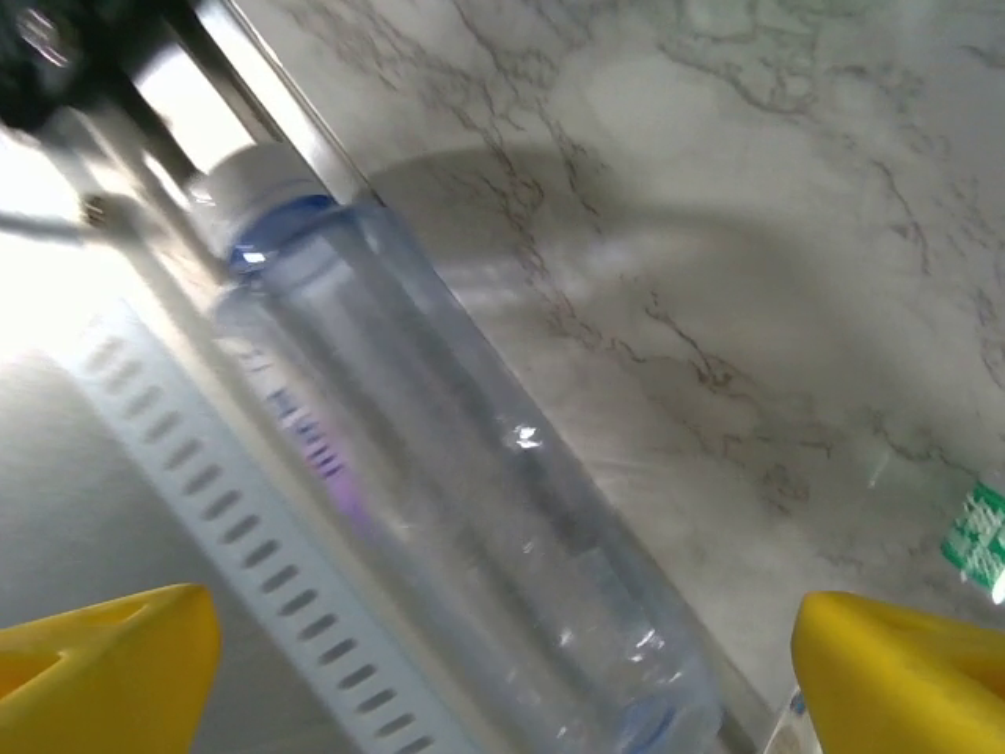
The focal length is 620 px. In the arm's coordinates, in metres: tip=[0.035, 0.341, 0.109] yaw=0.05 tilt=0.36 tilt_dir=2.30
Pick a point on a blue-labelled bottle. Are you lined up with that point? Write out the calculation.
Blue-labelled bottle: at (459, 490)
Spot straight below the gripper: (579, 457)
Gap right in the image ≈ -0.038 m
Gap up in the image ≈ -0.014 m
Image right, in the arm's axes = (cos(yaw), sin(yaw)) = (cos(0.05), sin(0.05)) = (0.999, 0.050)
Image up, in the arm's axes = (-sin(yaw), cos(yaw)) = (-0.050, 0.999)
Move = gap right × image right + gap up × image up = -0.038 × (0.999, 0.050) + (-0.014) × (-0.050, 0.999) = (-0.037, -0.016) m
Target = tip + move = (0.035, 0.341) + (-0.037, -0.016) = (-0.002, 0.325) m
Distance to move = √((-0.037)² + (-0.016)²) = 0.040 m
Lined up (within 0.02 m)? 0.040 ≥ 0.02, so no
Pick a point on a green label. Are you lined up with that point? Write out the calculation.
Green label: at (971, 545)
Spot straight below the gripper: (579, 457)
Gap right in the image ≈ 0.097 m
Gap up in the image ≈ -0.012 m
Image right, in the arm's axes = (cos(yaw), sin(yaw)) = (cos(0.05), sin(0.05)) = (0.999, 0.050)
Image up, in the arm's axes = (-sin(yaw), cos(yaw)) = (-0.050, 0.999)
Move = gap right × image right + gap up × image up = 0.097 × (0.999, 0.050) + (-0.012) × (-0.050, 0.999) = (0.098, -0.007) m
Target = tip + move = (0.035, 0.341) + (0.098, -0.007) = (0.133, 0.334) m
Distance to move = √(0.098² + (-0.007)²) = 0.098 m
Lined up (within 0.02 m)? 0.098 ≥ 0.02, so no
